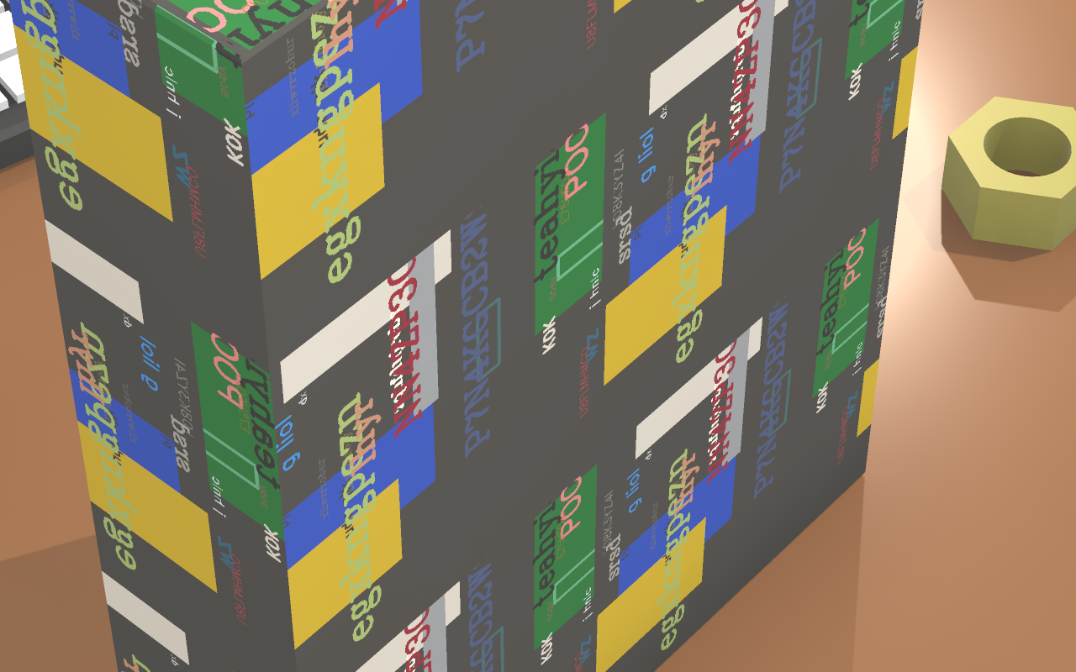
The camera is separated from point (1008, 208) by 83.0 centimeters.
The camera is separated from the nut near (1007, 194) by 82.6 centimeters.
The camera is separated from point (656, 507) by 68.7 centimeters.
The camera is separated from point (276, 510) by 55.7 centimeters.
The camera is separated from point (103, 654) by 73.8 centimeters.
